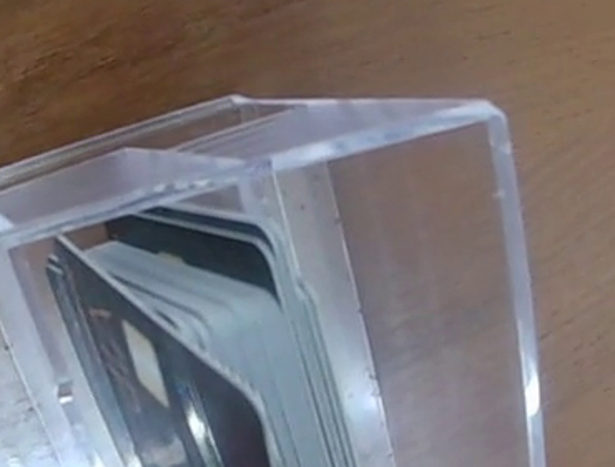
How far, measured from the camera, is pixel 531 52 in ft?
0.526

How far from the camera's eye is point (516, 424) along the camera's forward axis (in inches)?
7.37

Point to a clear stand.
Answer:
(428, 290)

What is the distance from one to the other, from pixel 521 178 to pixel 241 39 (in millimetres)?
76

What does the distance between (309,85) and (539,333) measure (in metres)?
0.092

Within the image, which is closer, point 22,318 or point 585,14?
point 22,318

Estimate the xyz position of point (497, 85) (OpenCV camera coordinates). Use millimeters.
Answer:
(45, -35, 160)

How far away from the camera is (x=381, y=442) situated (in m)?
0.174

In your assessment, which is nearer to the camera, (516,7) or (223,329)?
(223,329)

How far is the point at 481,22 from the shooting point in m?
0.155

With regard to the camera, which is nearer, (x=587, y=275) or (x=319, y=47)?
(x=319, y=47)

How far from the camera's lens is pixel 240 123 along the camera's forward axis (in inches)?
5.69

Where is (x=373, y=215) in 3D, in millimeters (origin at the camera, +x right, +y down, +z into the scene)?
(14, -4, 156)

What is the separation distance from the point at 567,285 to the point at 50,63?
0.140 meters

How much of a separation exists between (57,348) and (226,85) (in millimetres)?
63

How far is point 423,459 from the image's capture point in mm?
180

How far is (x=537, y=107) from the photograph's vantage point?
0.164 metres

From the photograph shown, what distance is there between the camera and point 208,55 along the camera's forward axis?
0.462ft
